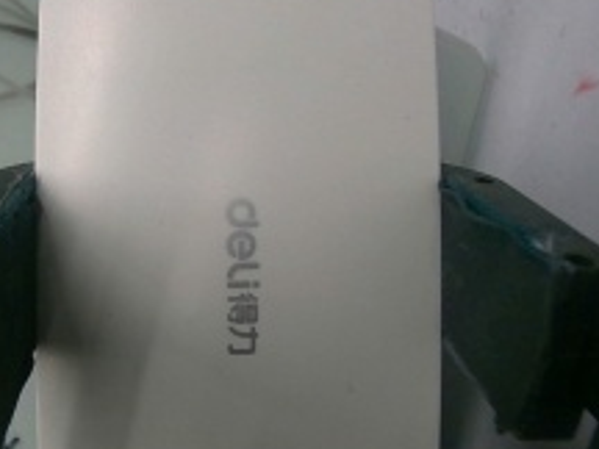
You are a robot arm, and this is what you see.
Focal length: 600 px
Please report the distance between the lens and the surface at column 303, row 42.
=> 0.096 metres, roughly.
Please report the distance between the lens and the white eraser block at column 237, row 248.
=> 0.092 metres, roughly.
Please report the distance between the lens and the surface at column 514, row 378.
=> 0.081 metres, roughly.
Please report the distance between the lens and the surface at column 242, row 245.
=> 0.092 metres, roughly.
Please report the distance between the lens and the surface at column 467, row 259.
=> 0.091 metres, roughly.
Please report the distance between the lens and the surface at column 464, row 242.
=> 0.091 metres, roughly.
